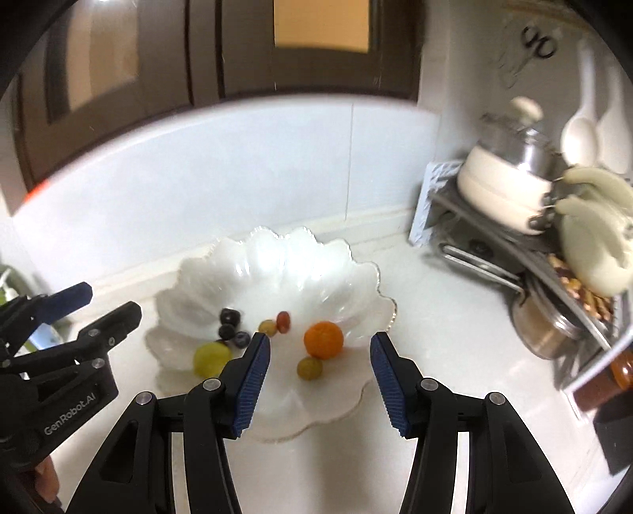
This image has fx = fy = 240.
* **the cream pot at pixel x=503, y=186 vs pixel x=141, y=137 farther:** the cream pot at pixel x=503, y=186
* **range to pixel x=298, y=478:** 178mm
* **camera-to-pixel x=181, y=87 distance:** 226mm
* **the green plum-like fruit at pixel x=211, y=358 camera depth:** 223mm
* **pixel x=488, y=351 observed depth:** 276mm
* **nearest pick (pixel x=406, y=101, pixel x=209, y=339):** pixel x=209, y=339
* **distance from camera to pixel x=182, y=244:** 330mm
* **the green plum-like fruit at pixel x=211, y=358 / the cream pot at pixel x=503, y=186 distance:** 409mm
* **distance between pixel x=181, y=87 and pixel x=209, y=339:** 357mm
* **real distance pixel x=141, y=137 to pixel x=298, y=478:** 427mm
